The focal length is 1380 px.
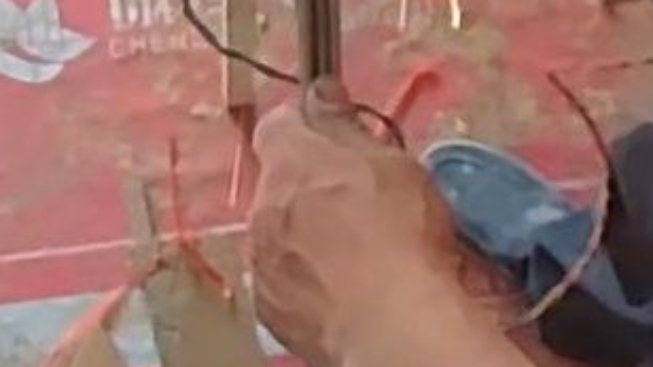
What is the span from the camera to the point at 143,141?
4.713 feet

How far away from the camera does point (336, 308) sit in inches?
19.95

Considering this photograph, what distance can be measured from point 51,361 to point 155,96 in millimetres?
294

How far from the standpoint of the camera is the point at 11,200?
140.5 centimetres

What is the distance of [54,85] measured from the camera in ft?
4.699

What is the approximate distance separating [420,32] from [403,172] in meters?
0.959

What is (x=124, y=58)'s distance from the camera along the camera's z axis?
4.755 feet

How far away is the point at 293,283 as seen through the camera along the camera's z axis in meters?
0.534

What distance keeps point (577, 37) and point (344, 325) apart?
1055mm

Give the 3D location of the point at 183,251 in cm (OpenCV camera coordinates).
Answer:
(-14.6, 7.0, 141.5)

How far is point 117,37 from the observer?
1452 mm

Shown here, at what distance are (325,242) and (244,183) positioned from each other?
0.921m

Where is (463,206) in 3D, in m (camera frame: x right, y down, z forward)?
(0.136, 0.023, 1.406)

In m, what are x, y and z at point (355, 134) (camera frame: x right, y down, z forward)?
(0.011, -0.020, 0.565)

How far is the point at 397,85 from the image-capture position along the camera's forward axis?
4.787ft

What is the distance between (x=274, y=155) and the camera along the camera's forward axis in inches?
21.90

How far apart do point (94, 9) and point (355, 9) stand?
0.913 feet

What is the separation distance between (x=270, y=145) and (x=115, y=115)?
89.2cm
